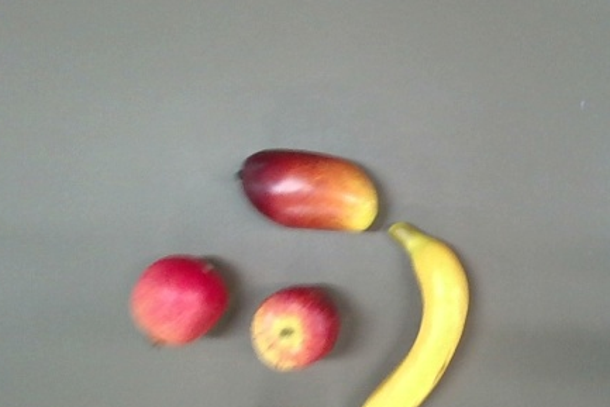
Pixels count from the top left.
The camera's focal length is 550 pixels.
Q: Looking from the camera, where would a wedge on the banana stop it from drifting sideways into the red-and-yellow fruit at column 178, row 297, right or left?
A: left
Q: If the camera panned left, would the banana's distance from the centre of the view grow?
A: yes
Q: Imagine a barrier running down the left edge of the frame. Which would be nearer to it sideways, the red-and-yellow fruit at column 178, row 297 or the apple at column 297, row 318?
A: the red-and-yellow fruit
